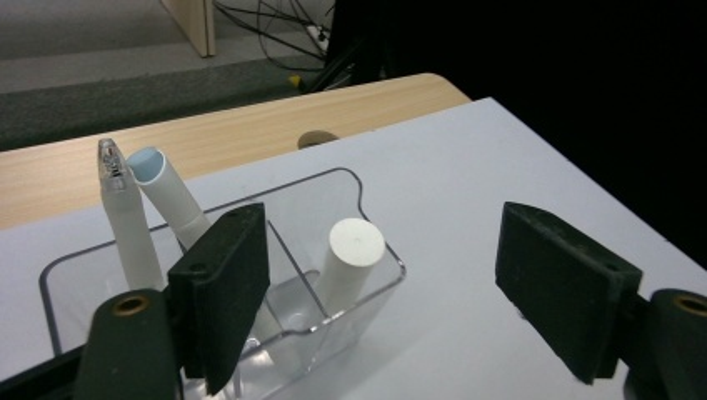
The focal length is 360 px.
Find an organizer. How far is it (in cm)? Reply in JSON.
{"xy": [297, 337], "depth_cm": 13.8}
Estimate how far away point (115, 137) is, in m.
0.324
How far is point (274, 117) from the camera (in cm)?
39.0
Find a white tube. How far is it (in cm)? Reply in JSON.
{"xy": [157, 179], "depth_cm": 12.1}
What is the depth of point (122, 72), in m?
1.392
